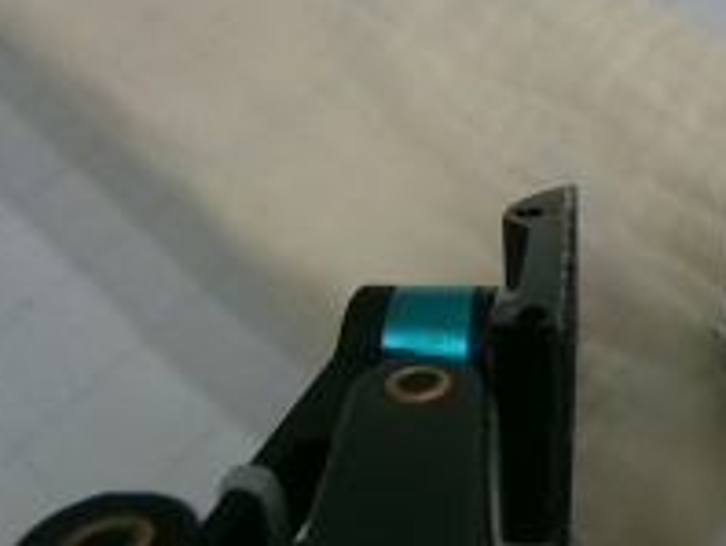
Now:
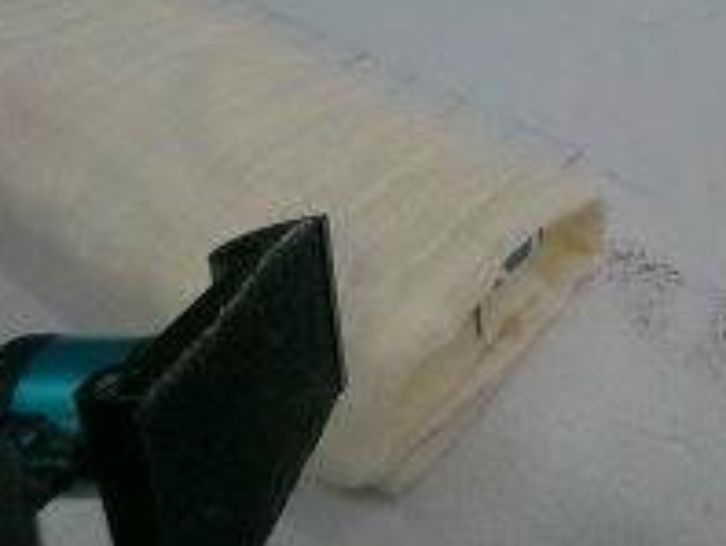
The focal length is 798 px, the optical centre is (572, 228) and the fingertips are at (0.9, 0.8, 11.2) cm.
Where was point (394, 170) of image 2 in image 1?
[680, 125]
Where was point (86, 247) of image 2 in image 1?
[238, 209]
